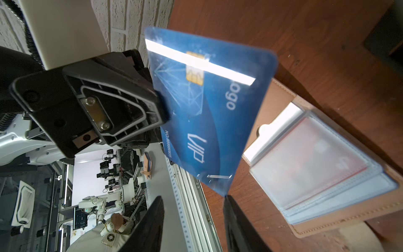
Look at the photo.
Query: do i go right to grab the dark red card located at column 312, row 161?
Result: yes
